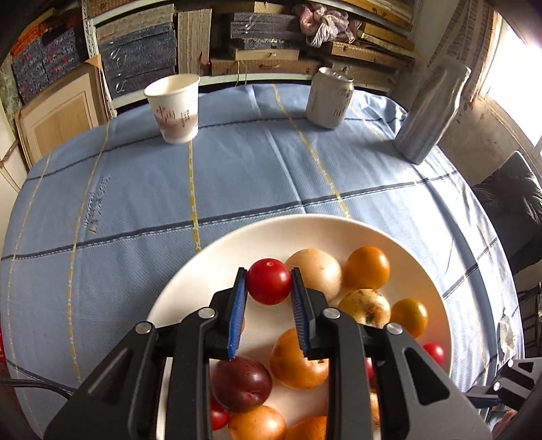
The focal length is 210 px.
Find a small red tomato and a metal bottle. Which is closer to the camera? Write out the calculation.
Small red tomato: at (268, 277), depth ≈ 10.9 cm
Metal bottle: at (418, 136), depth ≈ 25.7 cm
Comparison: 10.9 < 25.7
Closer: small red tomato
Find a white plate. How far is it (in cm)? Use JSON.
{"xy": [211, 271], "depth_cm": 14.2}
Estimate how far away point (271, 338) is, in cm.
13.9
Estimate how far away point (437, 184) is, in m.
0.271
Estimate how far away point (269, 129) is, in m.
0.282
